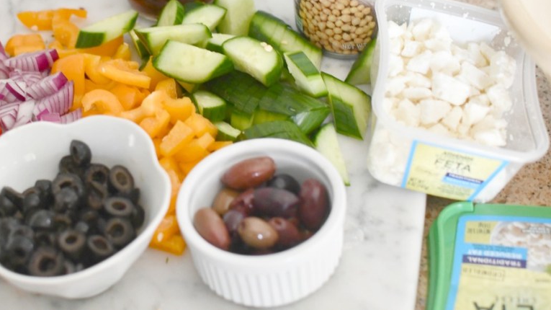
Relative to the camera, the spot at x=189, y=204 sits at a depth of 62.2 cm.
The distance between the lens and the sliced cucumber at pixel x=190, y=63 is 70.7 cm.
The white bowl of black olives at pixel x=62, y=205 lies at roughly 62.4 cm from the camera.
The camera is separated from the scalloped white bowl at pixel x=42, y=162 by 66.7 cm.
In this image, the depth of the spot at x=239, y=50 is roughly 70.8 cm.
